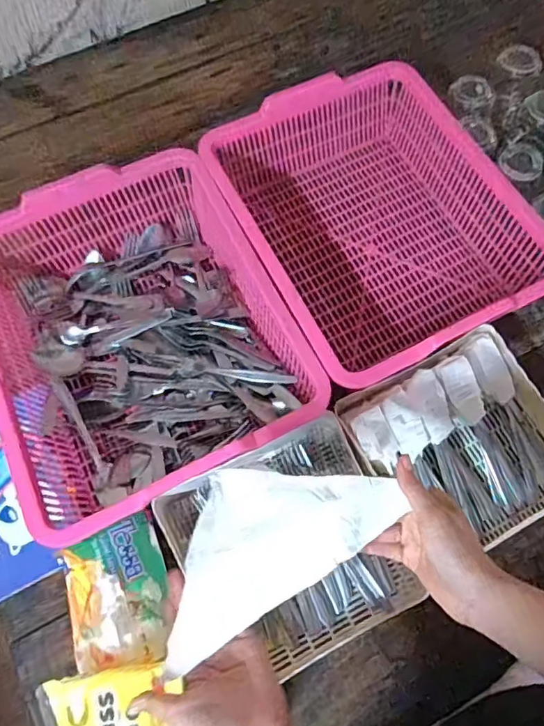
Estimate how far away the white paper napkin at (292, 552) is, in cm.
40.8
